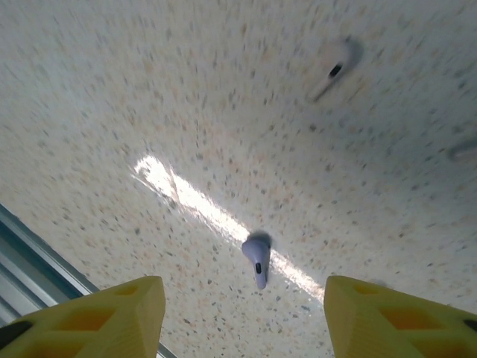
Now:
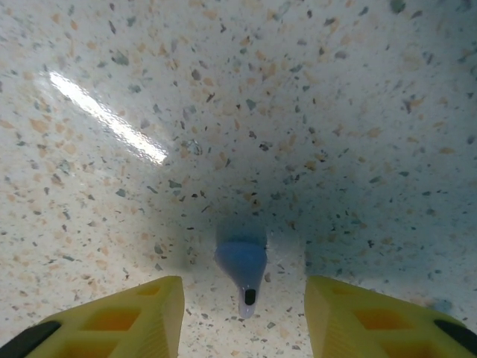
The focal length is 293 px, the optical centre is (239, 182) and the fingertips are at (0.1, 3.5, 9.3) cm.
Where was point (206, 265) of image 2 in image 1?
[239, 256]
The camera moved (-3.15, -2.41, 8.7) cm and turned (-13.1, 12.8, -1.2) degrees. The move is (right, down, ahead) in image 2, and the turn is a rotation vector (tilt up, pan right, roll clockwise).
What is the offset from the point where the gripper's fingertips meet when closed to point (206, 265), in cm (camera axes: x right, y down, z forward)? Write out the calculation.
In image 1: (239, 256)
Lens distortion: small
Without the rotation = (239, 256) rotated by (13.1, -12.8, 1.2) degrees = (172, 188)
Parallax in y = 188 - 265 = -77 px
Pixels from centre = 188 - 182 = 6 px
Depth = (focal length · move down - pixels from centre · move ahead) / parallax = (293 · (-2.41) - 6 · 8.7) / (-77) = (-706.13 - 52.2) / (-77) = -758.33 / (-77) = 9.8 cm
Right of the camera = (x - centre x) · depth / focal length = (206 - 239) · 9.8 / 293 = -1.1 cm
Down from the camera = (y - centre y) · depth / focal length = (265 - 182) · 9.8 / 293 = 2.8 cm
From the fingertips = (right, down, depth) - fingertips = (-1.1, 2.8, 9.8) - (0.1, 3.5, 9.3) = (-1.2, -0.7, 0.5) cm
Would the fingertips close on that exact spot? maybe
